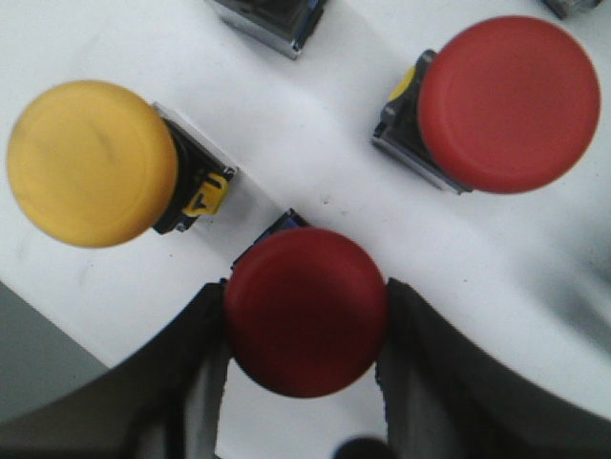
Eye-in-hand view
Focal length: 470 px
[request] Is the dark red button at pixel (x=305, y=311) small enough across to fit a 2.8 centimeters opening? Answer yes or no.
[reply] no
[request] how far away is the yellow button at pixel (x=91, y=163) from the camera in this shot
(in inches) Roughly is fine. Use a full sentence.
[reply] The distance between the lens and the yellow button at pixel (x=91, y=163) is 4 inches.
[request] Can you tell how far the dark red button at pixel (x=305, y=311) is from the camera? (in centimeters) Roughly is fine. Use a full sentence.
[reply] The depth of the dark red button at pixel (x=305, y=311) is 11 centimeters.
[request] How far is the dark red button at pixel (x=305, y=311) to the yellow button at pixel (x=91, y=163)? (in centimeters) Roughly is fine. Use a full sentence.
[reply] The distance from the dark red button at pixel (x=305, y=311) to the yellow button at pixel (x=91, y=163) is 6 centimeters.
